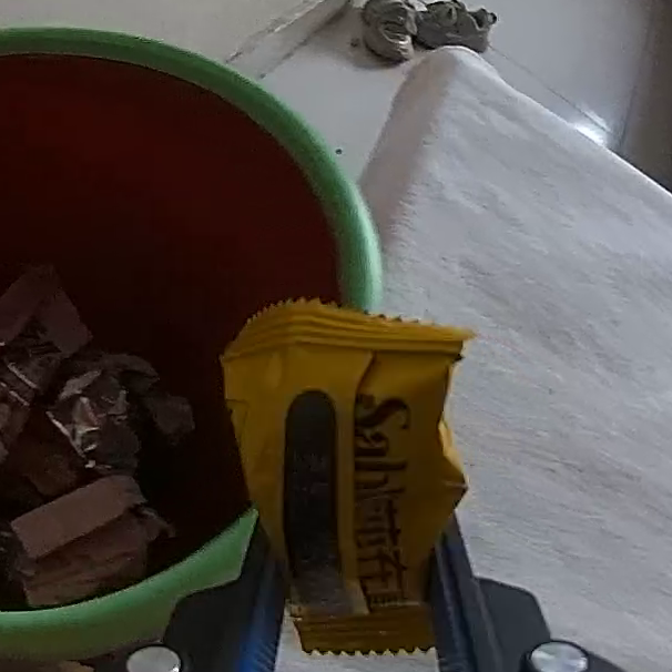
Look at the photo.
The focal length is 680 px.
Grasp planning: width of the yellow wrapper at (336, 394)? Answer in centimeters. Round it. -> 3 cm
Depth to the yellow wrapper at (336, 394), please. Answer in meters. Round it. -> 0.10 m
